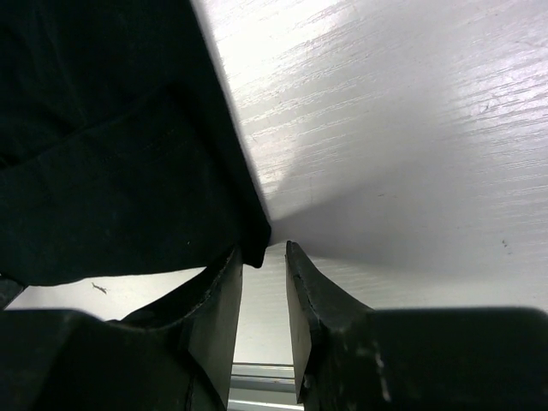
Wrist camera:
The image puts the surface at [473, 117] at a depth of 104 mm.
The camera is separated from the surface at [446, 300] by 139 mm.
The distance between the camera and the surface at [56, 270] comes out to 224 mm.
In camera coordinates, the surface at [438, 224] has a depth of 125 mm.
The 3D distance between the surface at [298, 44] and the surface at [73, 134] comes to 117 mm.
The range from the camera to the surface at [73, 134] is 161 mm.
